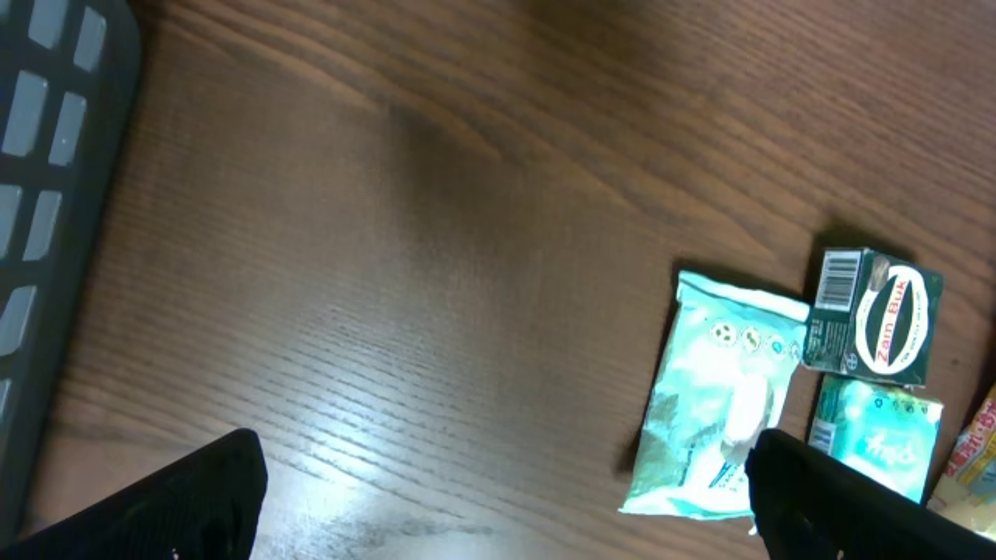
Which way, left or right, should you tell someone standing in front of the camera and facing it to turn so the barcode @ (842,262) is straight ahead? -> Left
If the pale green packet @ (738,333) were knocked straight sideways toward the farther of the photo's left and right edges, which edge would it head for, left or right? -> Left
